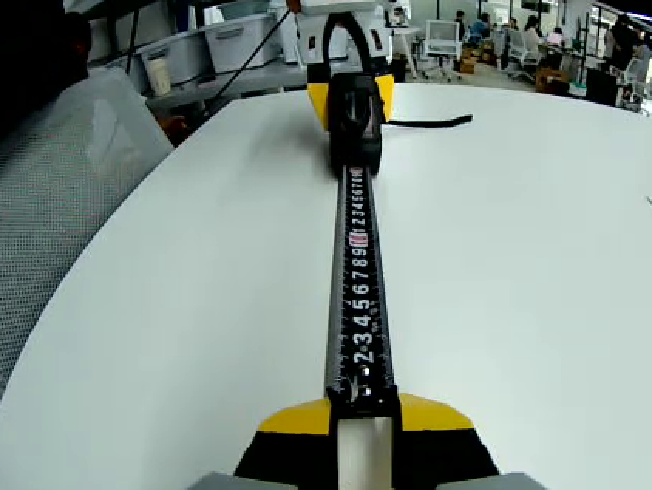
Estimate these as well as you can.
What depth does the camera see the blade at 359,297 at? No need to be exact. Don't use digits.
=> sixteen centimetres
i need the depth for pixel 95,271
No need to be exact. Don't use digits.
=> twenty-three centimetres
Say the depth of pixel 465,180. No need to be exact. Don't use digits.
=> twenty-six centimetres
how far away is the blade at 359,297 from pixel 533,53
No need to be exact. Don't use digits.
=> five hundred forty-five centimetres
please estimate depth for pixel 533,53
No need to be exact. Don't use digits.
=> three hundred fifty-eight centimetres
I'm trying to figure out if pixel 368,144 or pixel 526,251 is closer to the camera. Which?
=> pixel 526,251
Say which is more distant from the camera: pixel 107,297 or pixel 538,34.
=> pixel 538,34
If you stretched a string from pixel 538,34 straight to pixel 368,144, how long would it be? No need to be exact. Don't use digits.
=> five hundred forty-six centimetres
